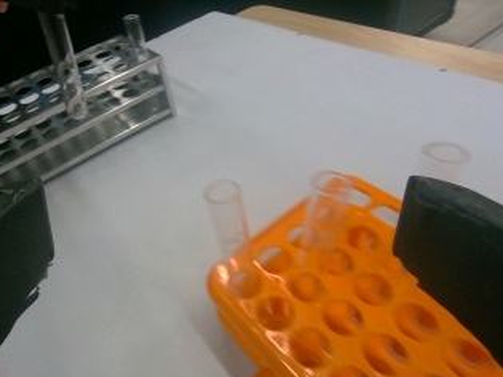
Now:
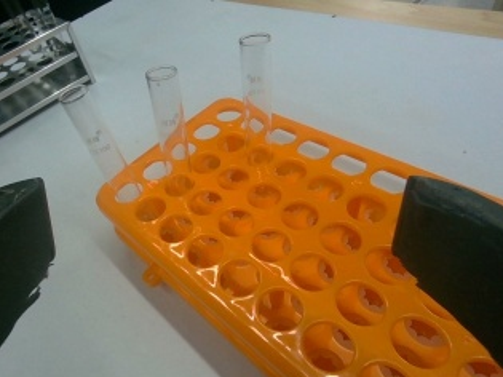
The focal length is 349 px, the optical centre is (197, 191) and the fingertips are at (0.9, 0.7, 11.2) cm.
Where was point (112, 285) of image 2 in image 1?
[209, 376]
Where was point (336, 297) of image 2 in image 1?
out of view
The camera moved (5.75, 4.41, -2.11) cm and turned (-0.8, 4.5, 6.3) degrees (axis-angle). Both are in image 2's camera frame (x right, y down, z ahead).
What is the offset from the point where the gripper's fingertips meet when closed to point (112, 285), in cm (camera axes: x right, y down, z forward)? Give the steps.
Match in image 1: (209, 376)
Lens distortion: small
With the camera's turn undone = (209, 376) rotated by (0.8, -4.5, -6.3) degrees = (201, 369)
Parallax in x = 201 - 112 = 89 px
Pixels from centre = 201 - 197 = 4 px
Depth = (focal length × move right - pixels from centre × move ahead) / parallax = (349 × 5.75 - 4 × (-2.11)) / 89 = (2006.75 - (-8.44)) / 89 = 2015.19 / 89 = 22.6 cm
Right of the camera = (x - centre x) × depth / focal length = (112 - 197) × 22.6 / 349 = -5.5 cm
Down from the camera = (y - centre y) × depth / focal length = (285 - 191) × 22.6 / 349 = 6.1 cm
From the fingertips = (right, down, depth) - fingertips = (-5.5, 6.1, 22.6) - (0.9, 0.7, 11.2) = (-6.4, 5.4, 11.4) cm
Would closing now pinch that exact spot? no
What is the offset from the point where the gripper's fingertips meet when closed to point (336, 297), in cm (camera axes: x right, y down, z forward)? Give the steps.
Match in image 1: out of view, so can't triangulate
Depth by eye ≈ 14.1 cm
Right of the camera = (x - centre x) × depth / focal length = (336 - 197) × 14.1 / 349 = 5.6 cm
Down from the camera = (y - centre y) × depth / focal length = (297 - 191) × 14.1 / 349 = 4.3 cm
From the fingertips = (right, down, depth) - fingertips = (5.6, 4.3, 14.1) - (0.9, 0.7, 11.2) = (4.7, 3.6, 2.9) cm
Would closing now pinch that exact spot? no
